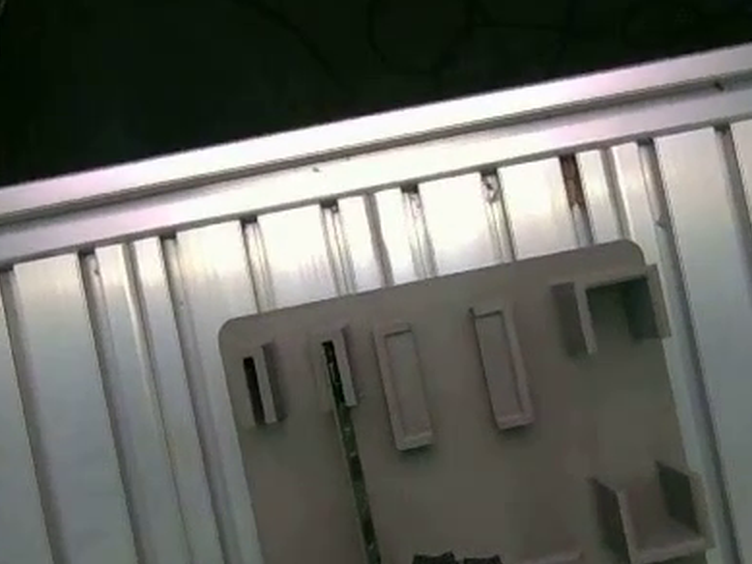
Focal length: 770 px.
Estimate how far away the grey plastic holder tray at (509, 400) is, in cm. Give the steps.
Actual size ~ 20.4 cm
Edges: (258, 527), (679, 441)
Size in pixels = sqrt((679 - 258)**2 + (527 - 441)**2) = 430 px
Distance = focal length * actual size / size in pixels = 770 * 20.4 / 430 = 36.5 cm
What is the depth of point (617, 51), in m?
1.216
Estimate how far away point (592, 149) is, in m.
0.379
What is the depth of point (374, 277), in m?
0.373
